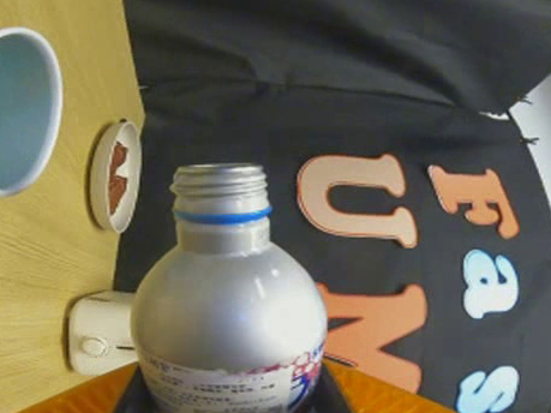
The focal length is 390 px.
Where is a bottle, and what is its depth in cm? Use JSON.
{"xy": [231, 322], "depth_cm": 10.2}
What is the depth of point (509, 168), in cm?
94.9
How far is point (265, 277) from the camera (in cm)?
10.9
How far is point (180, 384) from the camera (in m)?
0.107
